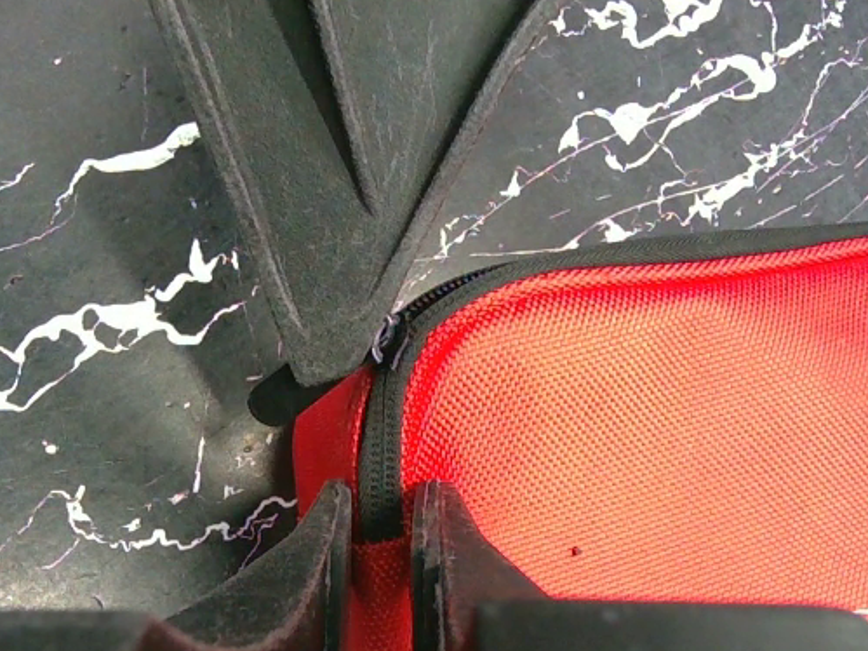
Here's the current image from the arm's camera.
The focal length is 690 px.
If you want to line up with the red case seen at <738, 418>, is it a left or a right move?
right
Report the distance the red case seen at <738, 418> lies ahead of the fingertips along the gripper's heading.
~0.022 meters
